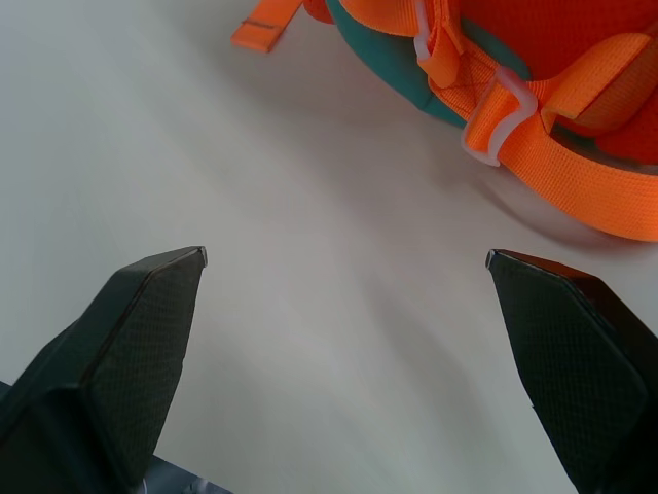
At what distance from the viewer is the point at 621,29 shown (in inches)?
4.53

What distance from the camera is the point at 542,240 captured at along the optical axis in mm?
163

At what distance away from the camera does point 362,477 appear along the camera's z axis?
141mm

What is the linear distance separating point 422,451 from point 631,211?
0.355 ft

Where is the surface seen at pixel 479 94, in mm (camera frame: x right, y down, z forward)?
(59, -57, 151)

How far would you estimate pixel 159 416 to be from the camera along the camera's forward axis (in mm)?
74

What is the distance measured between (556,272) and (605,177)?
0.262 ft

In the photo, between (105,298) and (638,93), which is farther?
(638,93)

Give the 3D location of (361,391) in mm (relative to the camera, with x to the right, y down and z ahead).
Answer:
(14, 55, 153)

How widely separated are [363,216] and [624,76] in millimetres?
102

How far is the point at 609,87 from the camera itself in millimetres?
119

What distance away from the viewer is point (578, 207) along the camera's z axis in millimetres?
143

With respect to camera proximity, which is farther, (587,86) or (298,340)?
(298,340)

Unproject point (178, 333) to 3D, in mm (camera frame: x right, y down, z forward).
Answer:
(-30, 18, 85)

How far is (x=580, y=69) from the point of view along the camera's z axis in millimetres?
122

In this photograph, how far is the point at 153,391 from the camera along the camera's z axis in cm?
7.2

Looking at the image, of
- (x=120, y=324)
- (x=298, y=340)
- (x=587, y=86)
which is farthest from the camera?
(x=298, y=340)

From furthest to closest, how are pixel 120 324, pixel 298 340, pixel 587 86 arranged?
pixel 298 340 → pixel 587 86 → pixel 120 324

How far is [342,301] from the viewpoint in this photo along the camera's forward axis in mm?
169

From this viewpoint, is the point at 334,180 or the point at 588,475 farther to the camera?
the point at 334,180

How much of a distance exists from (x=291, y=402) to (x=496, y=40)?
0.501 ft

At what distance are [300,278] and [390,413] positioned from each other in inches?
2.54

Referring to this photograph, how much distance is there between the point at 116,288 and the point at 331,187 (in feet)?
0.44
